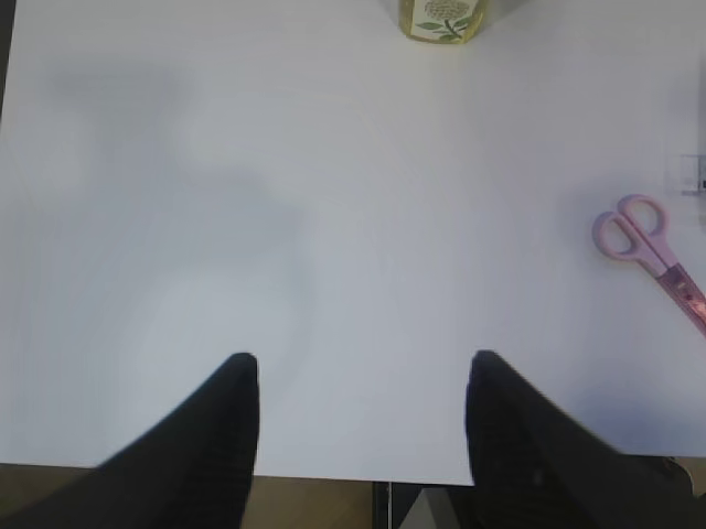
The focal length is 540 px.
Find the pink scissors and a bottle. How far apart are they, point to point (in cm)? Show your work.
Pink scissors: at (648, 248), depth ≈ 38.2 cm
Bottle: at (430, 21), depth ≈ 37.2 cm
Offset in the image plane ≈ 21.8 cm
Depth offset = 38.2 - 37.2 = 1.0 cm
Straight-line distance = √(offset in the image plane² + depth offset²) = √(21.8² + 1.0²) = 21.8 cm
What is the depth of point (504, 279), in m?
0.386
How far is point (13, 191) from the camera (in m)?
0.399
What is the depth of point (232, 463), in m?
0.097
